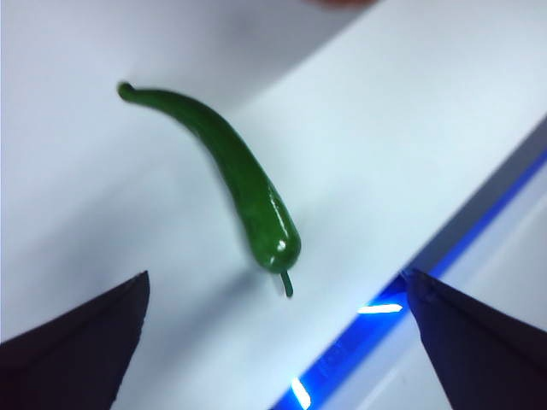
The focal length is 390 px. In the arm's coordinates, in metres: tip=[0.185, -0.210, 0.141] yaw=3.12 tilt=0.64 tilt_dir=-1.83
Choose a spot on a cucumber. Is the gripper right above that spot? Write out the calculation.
Cucumber: at (226, 171)
Spot straight below the gripper: (247, 295)
Gap right in the picture ≈ -0.017 m
Gap up in the picture ≈ 0.075 m
Picture right, in the arm's axes = (cos(yaw), sin(yaw)) = (cos(3.12), sin(3.12)) = (-1.000, 0.022)
Picture up, in the arm's axes = (-sin(yaw), cos(yaw)) = (-0.022, -1.000)
Move = gap right × picture right + gap up × picture up = -0.017 × (-1.000, 0.022) + 0.075 × (-0.022, -1.000) = (0.015, -0.075) m
Goal = tip + move = (0.185, -0.210) + (0.015, -0.075) = (0.200, -0.285) m
Length of the move = √(0.015² + (-0.075)²) = 0.076 m
Lined up (within 0.02 m)? 0.076 ≥ 0.02, so no
